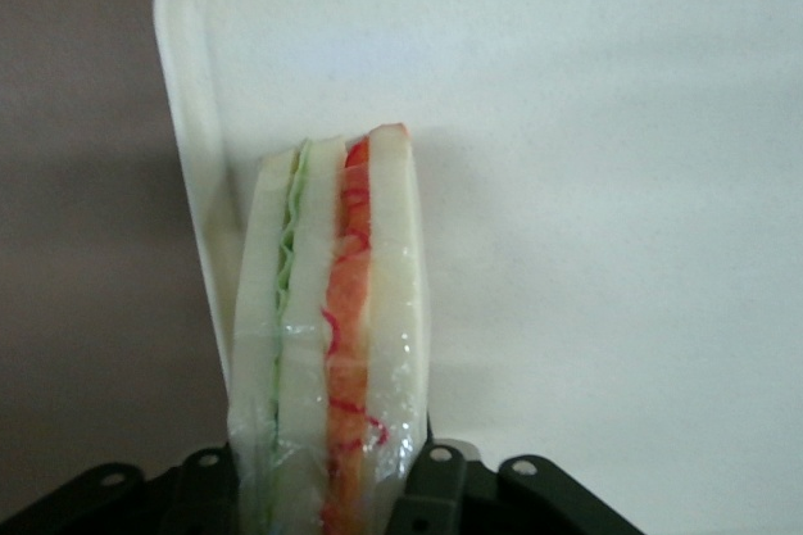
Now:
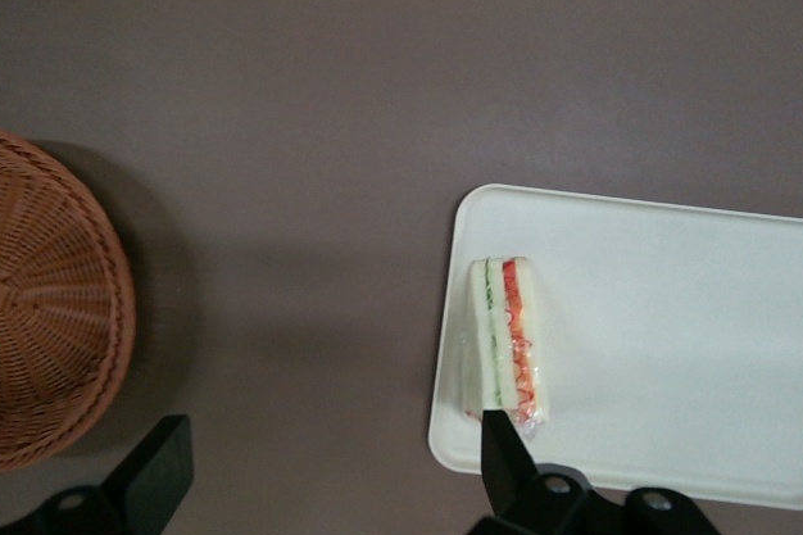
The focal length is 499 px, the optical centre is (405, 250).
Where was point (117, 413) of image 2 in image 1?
out of view
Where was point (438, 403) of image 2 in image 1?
hidden
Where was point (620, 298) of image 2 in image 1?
[647, 174]
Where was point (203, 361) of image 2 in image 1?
out of view
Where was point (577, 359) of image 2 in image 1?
[564, 339]
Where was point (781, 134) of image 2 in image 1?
out of view
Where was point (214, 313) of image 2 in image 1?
out of view
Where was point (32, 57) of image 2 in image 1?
out of view
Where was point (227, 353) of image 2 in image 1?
out of view
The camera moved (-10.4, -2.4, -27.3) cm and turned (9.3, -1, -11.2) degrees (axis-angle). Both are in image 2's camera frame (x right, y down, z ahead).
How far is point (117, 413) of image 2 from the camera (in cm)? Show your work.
Same point in image 1: out of view, so can't triangulate
Depth by eye ≈ 46.9 cm
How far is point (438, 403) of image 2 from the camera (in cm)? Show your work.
Same point in image 1: hidden, so can't triangulate
Depth by eye ≈ 46.0 cm
